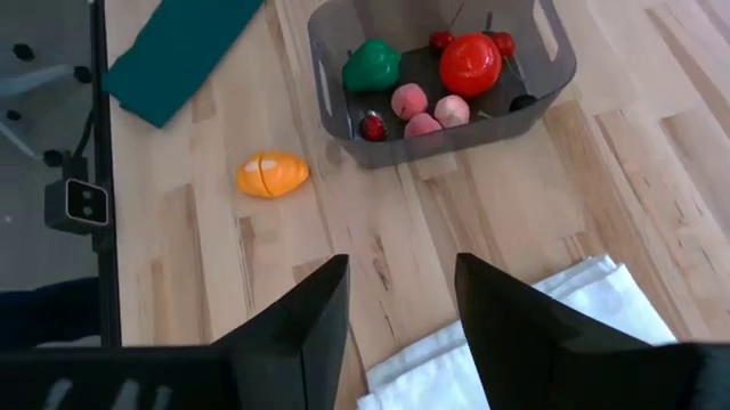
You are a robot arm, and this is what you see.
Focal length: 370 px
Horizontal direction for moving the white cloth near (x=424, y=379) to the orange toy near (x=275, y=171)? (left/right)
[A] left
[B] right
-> [A]
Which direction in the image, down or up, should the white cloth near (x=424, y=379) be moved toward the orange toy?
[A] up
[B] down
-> [A]
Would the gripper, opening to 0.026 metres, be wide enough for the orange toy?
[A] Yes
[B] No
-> [B]
